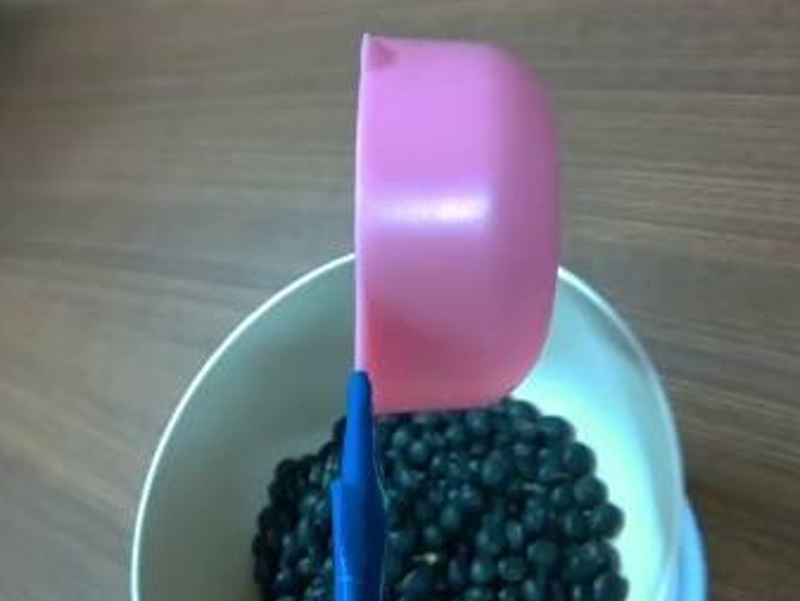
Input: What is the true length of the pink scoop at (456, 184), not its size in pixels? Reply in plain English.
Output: close to 70 mm
